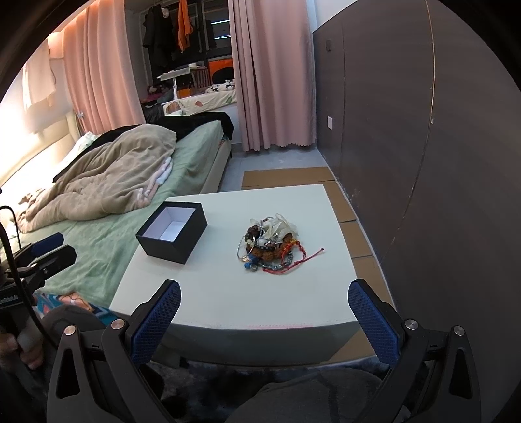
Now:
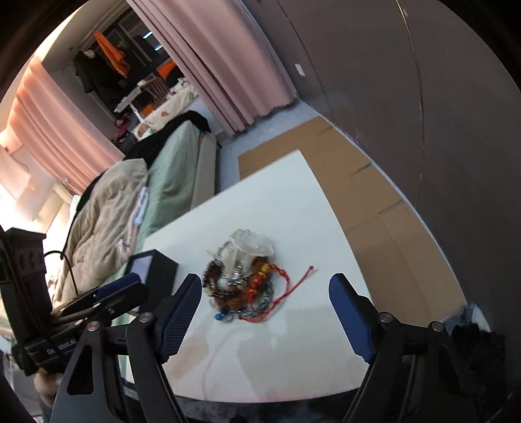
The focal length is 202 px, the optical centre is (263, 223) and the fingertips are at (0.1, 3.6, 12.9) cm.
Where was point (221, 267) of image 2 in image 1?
[261, 232]
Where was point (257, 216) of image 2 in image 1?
[284, 213]
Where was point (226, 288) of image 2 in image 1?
[263, 245]
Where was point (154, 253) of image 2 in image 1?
[198, 207]
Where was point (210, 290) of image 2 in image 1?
[252, 243]
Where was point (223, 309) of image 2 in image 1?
[254, 259]
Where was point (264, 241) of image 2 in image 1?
[294, 227]
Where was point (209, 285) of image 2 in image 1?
[251, 240]
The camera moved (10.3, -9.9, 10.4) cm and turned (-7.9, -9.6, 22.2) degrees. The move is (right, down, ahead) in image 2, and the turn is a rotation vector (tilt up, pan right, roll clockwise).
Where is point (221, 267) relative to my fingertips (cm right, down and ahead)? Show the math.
Same point in image 1: (261, 232)
Lens distortion: small
Without the rotation = (261, 232) rotated by (7.9, 9.6, -22.2) degrees = (293, 198)
Parallax in x = 293 - 221 = 72 px
Pixels from centre = 293 - 263 = 30 px
Depth = (focal length * move right - pixels from centre * move ahead) / parallax = (202 * 10.3 - 30 * 10.4) / 72 = (2080.6 - 312) / 72 = 1768.6 / 72 = 24.6 cm
Right of the camera: about -5.2 cm
Down from the camera: about 5.5 cm
Offset = (right, down, depth) - fingertips = (-5.2, 5.5, 24.6) - (0.1, 3.6, 12.9) = (-5.3, 1.9, 11.7) cm
Between the fingers? no
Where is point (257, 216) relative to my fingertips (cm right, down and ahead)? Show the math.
Same point in image 1: (284, 213)
Lens distortion: small
Without the rotation = (284, 213) rotated by (7.9, 9.6, -22.2) degrees = (308, 170)
Parallax in x = 308 - 257 = 51 px
Pixels from centre = 308 - 263 = 45 px
Depth = (focal length * move right - pixels from centre * move ahead) / parallax = (202 * 10.3 - 45 * 10.4) / 51 = (2080.6 - 468) / 51 = 1612.6 / 51 = 31.6 cm
Right of the camera = (x - centre x) * depth / focal length = (257 - 263) * 31.6 / 202 = -0.9 cm
Down from the camera = (y - centre y) * depth / focal length = (216 - 223) * 31.6 / 202 = -1.1 cm
Offset = (right, down, depth) - fingertips = (-0.9, -1.1, 31.6) - (0.1, 3.6, 12.9) = (-1.0, -4.7, 18.7) cm
Between the fingers? no
